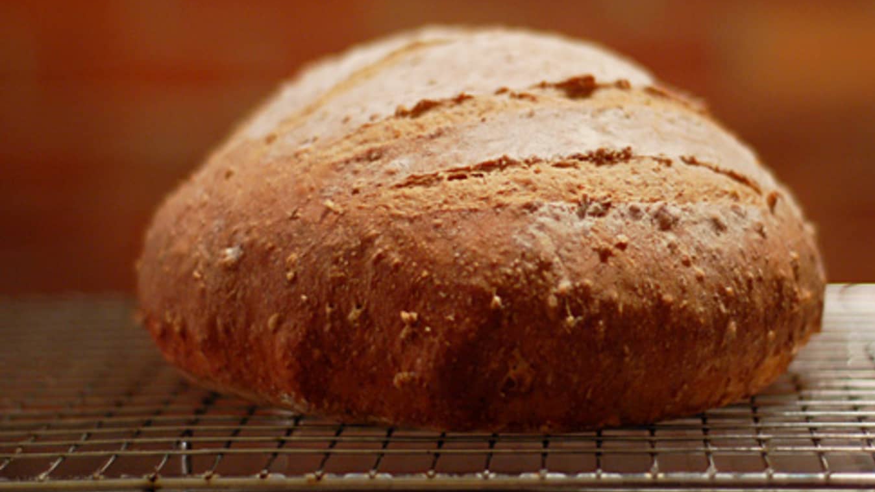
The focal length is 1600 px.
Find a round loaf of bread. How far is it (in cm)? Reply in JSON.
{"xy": [484, 242], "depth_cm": 44.7}
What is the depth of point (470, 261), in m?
0.445
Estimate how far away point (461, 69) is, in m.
0.514
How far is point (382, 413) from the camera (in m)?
0.455
